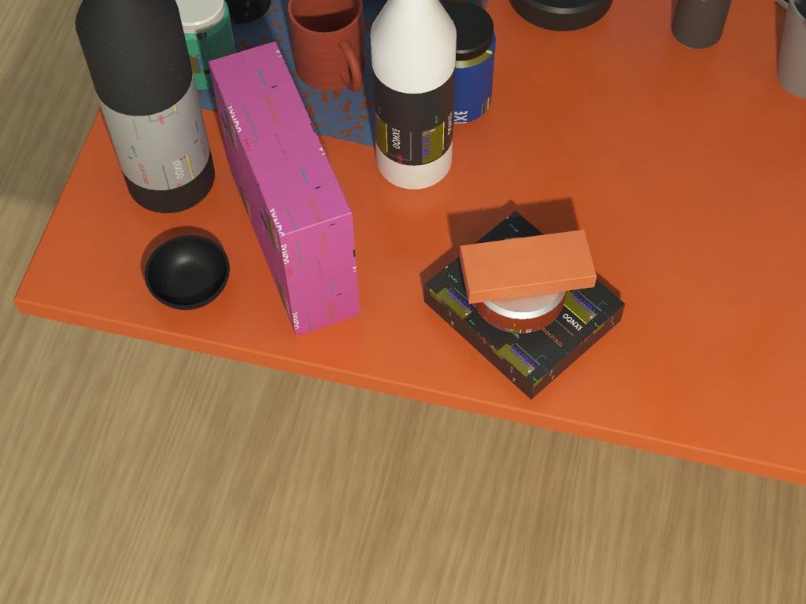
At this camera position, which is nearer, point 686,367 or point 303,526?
point 686,367

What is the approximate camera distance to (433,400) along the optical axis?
124.4cm

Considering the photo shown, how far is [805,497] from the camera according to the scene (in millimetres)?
1846

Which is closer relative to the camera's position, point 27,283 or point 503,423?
point 27,283

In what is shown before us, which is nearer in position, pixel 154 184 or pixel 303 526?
pixel 154 184

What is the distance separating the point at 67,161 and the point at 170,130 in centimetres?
97.6

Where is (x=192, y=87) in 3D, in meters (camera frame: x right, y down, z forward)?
(-0.190, -0.193, 1.216)

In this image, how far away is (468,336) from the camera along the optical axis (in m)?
1.24

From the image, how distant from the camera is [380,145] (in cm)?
130.1

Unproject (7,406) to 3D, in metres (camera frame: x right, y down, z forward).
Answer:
(-0.564, 0.149, 1.927)

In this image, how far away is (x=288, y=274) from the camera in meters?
1.16

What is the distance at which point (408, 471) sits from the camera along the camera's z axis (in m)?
1.87

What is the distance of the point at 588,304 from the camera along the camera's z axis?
1231 mm

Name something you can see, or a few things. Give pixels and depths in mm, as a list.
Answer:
- box [287,187]: 1130 mm

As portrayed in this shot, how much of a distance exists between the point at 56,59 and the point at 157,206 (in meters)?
1.03

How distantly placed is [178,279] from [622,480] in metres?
0.82

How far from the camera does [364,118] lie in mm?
1379

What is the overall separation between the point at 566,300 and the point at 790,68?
36.0 cm
